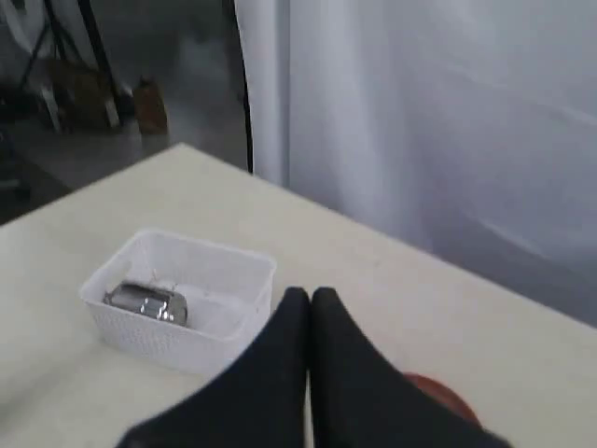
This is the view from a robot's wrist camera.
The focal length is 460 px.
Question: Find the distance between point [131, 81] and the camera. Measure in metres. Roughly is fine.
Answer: 3.50 metres

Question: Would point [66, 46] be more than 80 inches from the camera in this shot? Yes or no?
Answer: Yes

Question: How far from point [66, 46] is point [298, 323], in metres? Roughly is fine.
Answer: 3.34 metres

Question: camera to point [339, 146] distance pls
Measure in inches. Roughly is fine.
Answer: 42 inches

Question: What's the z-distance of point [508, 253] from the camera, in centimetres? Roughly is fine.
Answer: 104 centimetres

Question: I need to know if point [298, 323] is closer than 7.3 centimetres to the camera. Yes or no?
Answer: No

